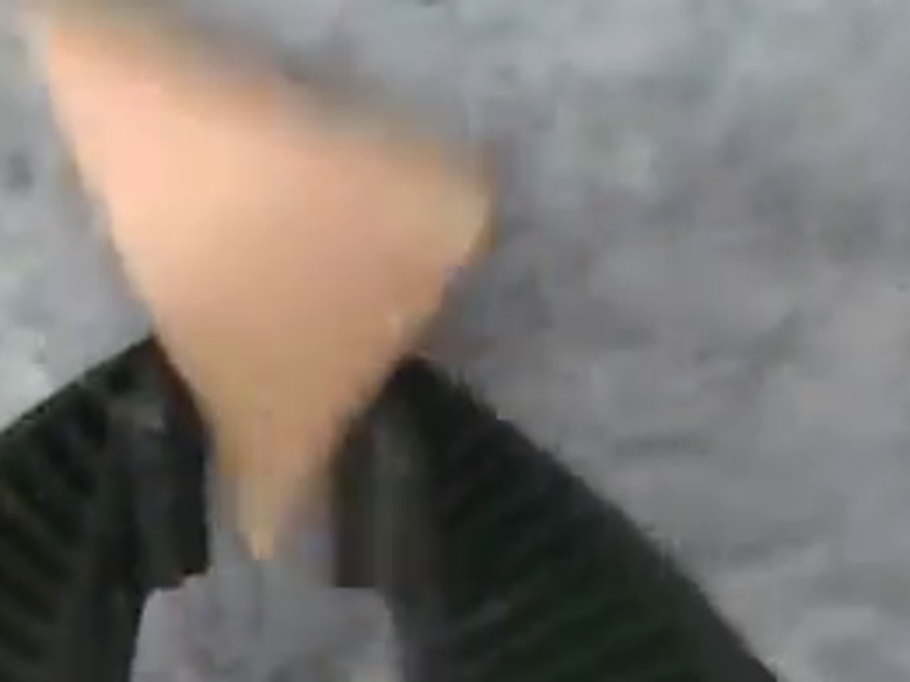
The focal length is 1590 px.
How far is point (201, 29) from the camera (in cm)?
10.5
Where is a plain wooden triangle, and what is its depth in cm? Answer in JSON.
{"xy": [295, 236], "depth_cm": 10.2}
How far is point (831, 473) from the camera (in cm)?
11.8
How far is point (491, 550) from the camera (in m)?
0.10
